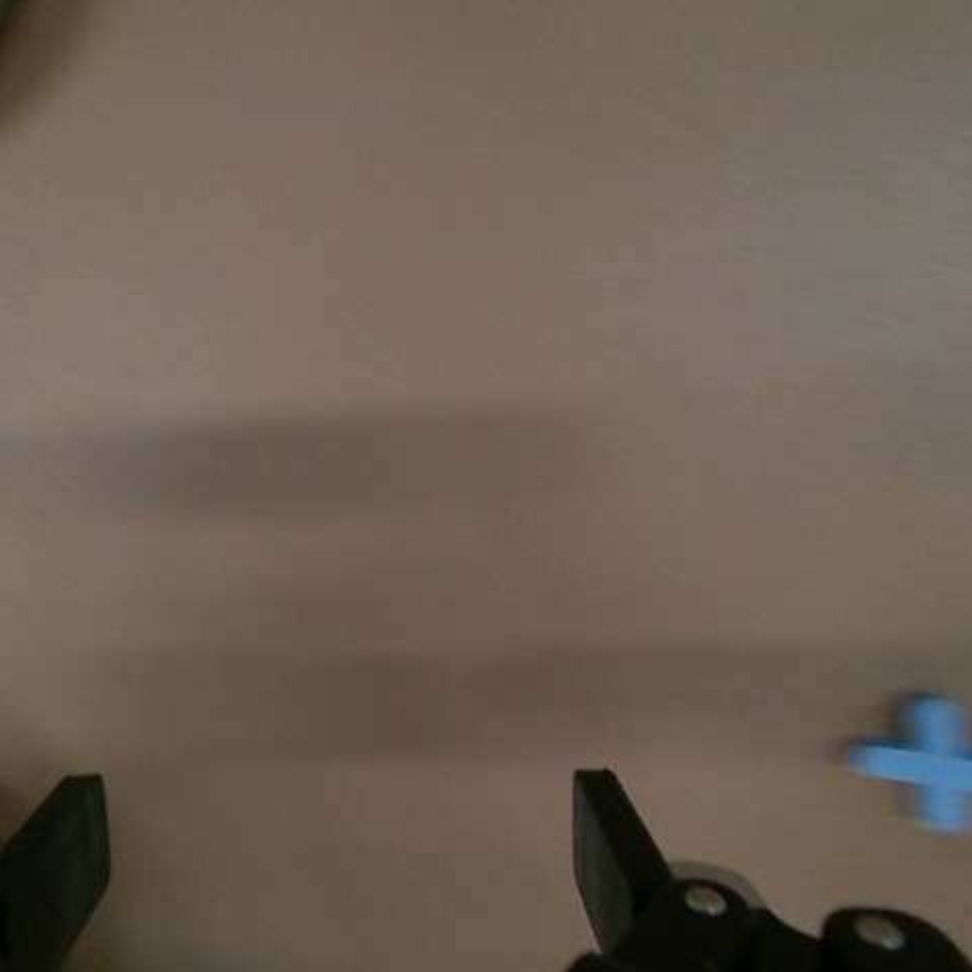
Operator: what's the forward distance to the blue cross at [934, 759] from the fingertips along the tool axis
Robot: About 0.052 m
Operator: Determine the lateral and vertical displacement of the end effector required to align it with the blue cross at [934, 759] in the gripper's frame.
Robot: 0.162 m to the right, then 0.020 m down
